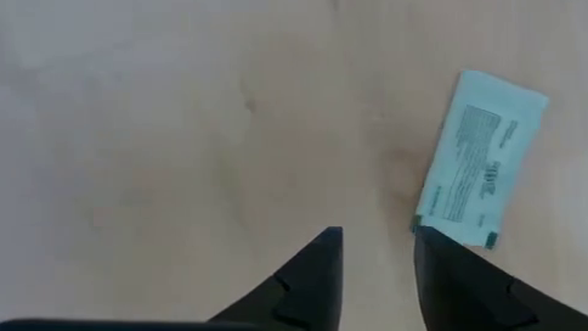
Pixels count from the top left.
The range from the camera to pixel [106, 83] is 124 millimetres.
Along the camera's viewing axis, pixel [218, 34] is 125 millimetres out.
The range from the camera to pixel [324, 157] is 135 millimetres.
Pixel [203, 293] sits 139 millimetres from the camera.
Measured from the camera, pixel [158, 293] is 137 millimetres away.
The picture puts pixel [553, 158] at a depth of 143 millimetres.
